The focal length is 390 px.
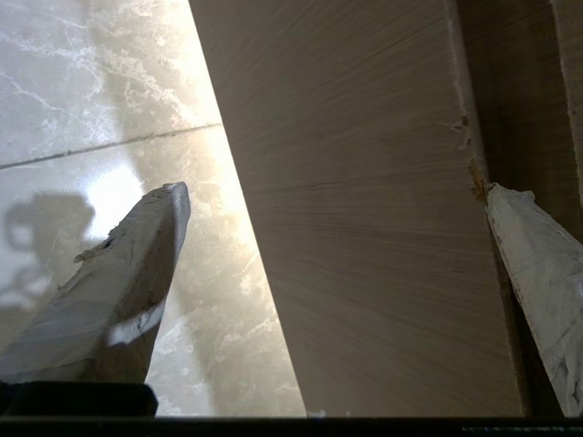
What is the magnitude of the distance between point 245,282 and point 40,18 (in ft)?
1.377

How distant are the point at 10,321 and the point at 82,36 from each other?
1.164 feet

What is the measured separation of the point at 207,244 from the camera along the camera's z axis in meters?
0.567

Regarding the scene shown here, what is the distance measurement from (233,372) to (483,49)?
21.77 inches

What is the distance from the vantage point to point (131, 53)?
1.716 feet

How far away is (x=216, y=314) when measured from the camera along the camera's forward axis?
0.572 meters

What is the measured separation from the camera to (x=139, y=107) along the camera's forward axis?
52.8cm

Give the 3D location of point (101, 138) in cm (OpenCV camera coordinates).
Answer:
(-24.0, -10.1, 51.0)

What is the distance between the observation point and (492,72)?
0.431 feet

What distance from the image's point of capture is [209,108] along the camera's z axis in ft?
1.856

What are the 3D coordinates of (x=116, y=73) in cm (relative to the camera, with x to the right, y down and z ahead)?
(-22.5, -18.6, 51.6)

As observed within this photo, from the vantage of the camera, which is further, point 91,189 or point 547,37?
point 91,189

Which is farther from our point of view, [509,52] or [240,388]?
[240,388]

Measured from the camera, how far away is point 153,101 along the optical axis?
1.755ft

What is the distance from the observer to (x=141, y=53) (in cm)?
52.8

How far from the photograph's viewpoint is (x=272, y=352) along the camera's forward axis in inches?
23.93

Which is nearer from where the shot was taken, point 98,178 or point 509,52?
point 509,52

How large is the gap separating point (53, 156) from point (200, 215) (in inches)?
7.50

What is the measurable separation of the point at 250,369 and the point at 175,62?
1.484 ft

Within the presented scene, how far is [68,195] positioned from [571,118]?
523mm

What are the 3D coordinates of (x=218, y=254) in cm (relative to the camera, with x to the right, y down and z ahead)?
(-10.4, 5.2, 57.3)
